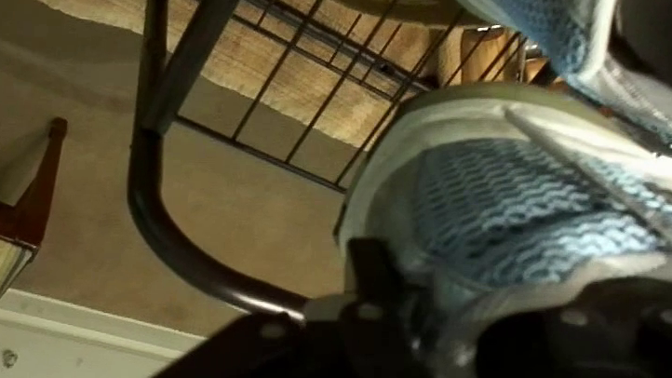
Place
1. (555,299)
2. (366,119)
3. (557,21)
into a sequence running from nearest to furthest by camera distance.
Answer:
(555,299)
(557,21)
(366,119)

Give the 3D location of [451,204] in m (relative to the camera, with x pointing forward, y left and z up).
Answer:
(0.154, -0.025, -0.003)

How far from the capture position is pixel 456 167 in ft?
0.538

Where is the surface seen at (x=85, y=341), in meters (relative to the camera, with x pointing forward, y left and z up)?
(1.665, 0.634, -0.385)

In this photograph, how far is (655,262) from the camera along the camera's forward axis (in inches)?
5.38

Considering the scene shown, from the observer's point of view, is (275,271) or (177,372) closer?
(177,372)

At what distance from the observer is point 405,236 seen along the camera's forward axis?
0.513ft

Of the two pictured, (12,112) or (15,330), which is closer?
(12,112)

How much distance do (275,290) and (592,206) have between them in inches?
6.04

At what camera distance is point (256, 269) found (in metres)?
1.787

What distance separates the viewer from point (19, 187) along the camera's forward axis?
1.505 m

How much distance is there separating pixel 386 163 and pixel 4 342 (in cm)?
161.2

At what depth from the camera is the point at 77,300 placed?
1.726 metres

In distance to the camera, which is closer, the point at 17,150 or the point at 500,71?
the point at 500,71

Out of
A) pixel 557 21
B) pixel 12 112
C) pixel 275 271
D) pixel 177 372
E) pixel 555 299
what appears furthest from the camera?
pixel 275 271

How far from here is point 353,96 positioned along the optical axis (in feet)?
2.210

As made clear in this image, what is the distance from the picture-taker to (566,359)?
0.354 feet

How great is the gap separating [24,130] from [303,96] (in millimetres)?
996

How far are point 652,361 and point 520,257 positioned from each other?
28 millimetres

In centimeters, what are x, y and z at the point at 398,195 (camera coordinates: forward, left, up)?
(17.1, -1.5, -0.2)

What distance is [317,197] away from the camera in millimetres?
1688

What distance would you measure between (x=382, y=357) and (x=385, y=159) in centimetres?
8.8

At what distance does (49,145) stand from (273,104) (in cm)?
87.7
